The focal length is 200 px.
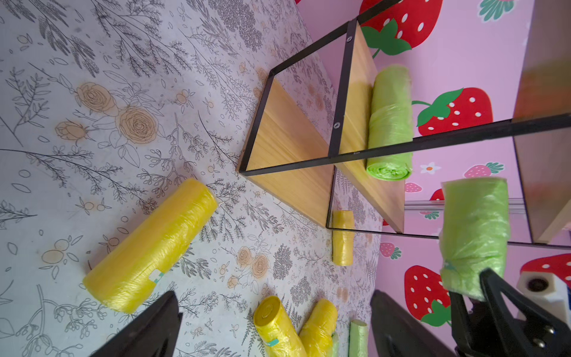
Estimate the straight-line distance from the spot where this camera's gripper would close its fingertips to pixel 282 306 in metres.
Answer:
0.262

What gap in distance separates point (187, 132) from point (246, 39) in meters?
0.206

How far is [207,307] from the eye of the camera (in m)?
0.269

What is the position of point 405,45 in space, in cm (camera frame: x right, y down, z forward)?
(30.8, -31.8, 48.2)

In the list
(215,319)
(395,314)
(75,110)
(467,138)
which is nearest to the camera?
(395,314)

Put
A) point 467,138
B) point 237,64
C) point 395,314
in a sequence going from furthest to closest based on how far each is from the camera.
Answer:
point 237,64, point 467,138, point 395,314

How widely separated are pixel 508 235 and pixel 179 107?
40.9 centimetres

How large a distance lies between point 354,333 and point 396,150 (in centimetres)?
57.9

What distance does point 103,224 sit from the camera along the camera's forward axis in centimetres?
20.0

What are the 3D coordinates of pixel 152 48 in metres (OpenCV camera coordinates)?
(-0.153, -0.156, 0.242)

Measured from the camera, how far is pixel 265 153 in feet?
1.157

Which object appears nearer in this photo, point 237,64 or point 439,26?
point 237,64

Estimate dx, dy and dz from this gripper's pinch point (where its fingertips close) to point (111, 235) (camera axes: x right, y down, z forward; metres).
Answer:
(-0.170, -0.003, 0.108)

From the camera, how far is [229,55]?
324 mm

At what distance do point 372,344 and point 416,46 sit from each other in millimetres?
860

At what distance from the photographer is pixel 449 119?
57.2cm

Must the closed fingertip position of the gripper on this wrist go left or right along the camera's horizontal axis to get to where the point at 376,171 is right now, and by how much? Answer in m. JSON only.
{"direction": "right", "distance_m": 0.125}

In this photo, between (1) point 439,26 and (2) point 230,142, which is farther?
(1) point 439,26

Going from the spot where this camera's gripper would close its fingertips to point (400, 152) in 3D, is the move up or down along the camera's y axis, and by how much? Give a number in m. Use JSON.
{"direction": "up", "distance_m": 0.077}

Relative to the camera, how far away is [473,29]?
0.424 m

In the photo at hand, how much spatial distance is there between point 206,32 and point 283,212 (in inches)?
11.95

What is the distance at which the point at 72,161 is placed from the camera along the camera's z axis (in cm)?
18.6

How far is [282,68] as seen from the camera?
1.180ft

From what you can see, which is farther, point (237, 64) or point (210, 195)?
point (237, 64)

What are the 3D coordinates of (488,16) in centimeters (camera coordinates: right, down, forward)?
(42.5, -32.0, 40.4)

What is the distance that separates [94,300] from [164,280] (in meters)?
0.062

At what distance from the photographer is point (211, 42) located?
0.300 m
